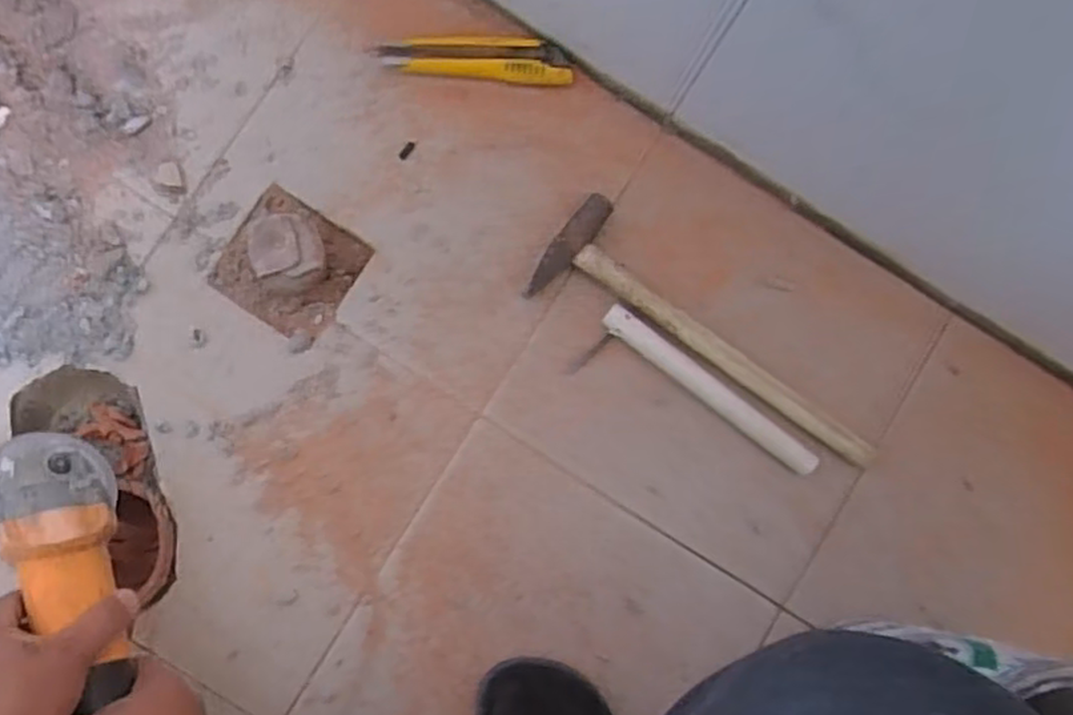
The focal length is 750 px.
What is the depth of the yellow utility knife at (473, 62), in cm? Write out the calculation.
Edges: (374, 47), (572, 66)
True span across the view ≈ 16.4 cm
Span in the image = √((572 - 374)² + (66 - 47)²) = 199 px
Distance from the camera = focal length · true span / span in the image = 750 · 16.4 / 199 = 61.8 cm
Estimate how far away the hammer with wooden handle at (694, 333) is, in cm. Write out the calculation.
Edges: (533, 272), (873, 449)
True span across the view ≈ 31.4 cm
Span in the image = √((873 - 533)² + (449 - 272)²) = 383 px
Distance from the camera = focal length · true span / span in the image = 750 · 31.4 / 383 = 61.5 cm
